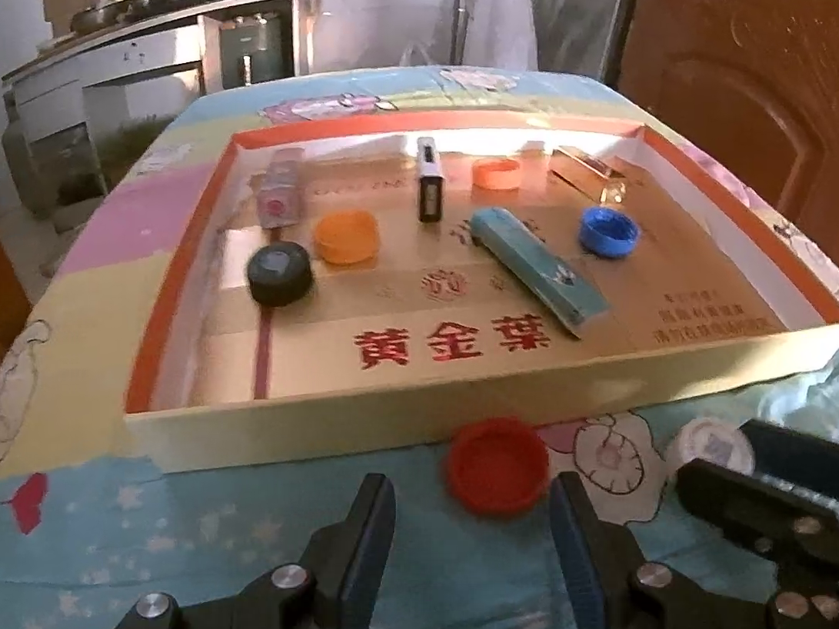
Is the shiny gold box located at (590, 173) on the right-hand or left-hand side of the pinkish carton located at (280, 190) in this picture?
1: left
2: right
2
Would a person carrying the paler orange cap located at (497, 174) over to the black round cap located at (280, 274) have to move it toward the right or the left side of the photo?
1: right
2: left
2
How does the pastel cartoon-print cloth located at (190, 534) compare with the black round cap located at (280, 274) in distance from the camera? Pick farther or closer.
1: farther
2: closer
2
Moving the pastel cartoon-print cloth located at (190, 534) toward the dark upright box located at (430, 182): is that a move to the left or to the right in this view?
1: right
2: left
1
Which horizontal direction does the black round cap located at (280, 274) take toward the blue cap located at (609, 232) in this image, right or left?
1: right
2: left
1
